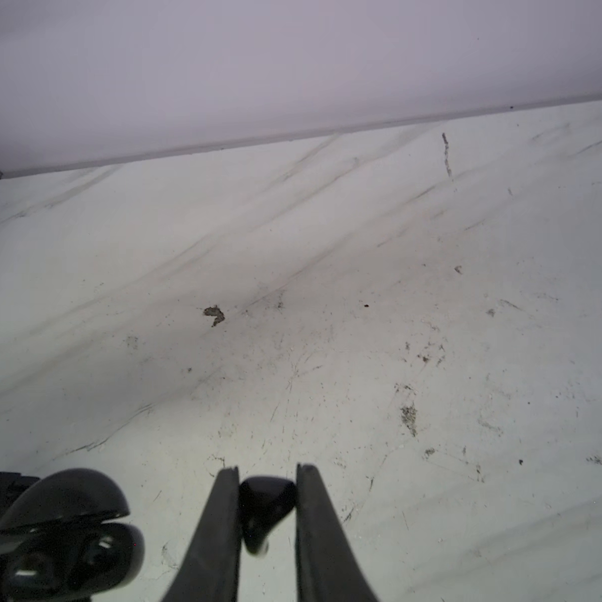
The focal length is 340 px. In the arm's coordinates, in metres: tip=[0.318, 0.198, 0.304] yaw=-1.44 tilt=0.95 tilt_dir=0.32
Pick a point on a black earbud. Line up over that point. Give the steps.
Black earbud: at (261, 513)
Where the gripper would land: (261, 484)
Error right in the image ≈ 0.002 m
Error up in the image ≈ -0.006 m
Image right, in the arm's axes = (cos(yaw), sin(yaw)) = (cos(-1.44), sin(-1.44)) = (0.130, -0.991)
Image up, in the arm's axes = (-sin(yaw), cos(yaw)) = (0.991, 0.130)
Move = error right · image right + error up · image up = 0.002 · (0.130, -0.991) + (-0.006) · (0.991, 0.130) = (-0.006, -0.003) m
New position = tip + move = (0.318, 0.198) + (-0.006, -0.003) = (0.312, 0.195) m
Distance to move = √((-0.006)² + (-0.003)²) = 0.007 m
Already lined up (within 0.02 m)? 0.007 < 0.02, so yes
